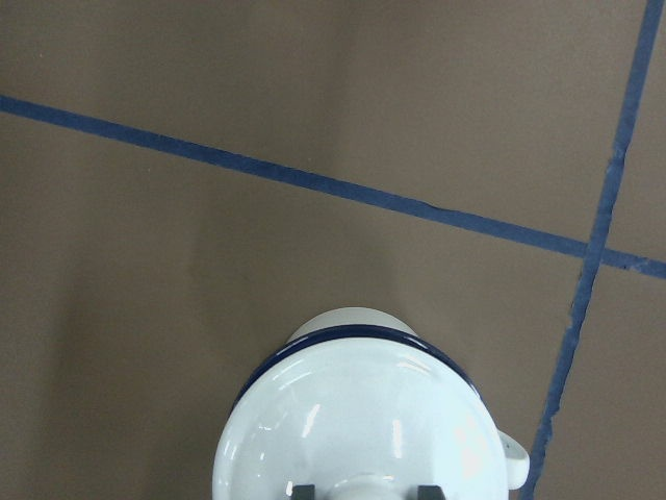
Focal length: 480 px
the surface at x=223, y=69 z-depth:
11.4 inches.
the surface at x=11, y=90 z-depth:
11.5 inches.
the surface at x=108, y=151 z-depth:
11.5 inches.
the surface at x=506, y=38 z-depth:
11.2 inches.
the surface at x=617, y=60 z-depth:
11.1 inches.
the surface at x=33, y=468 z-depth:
11.8 inches.
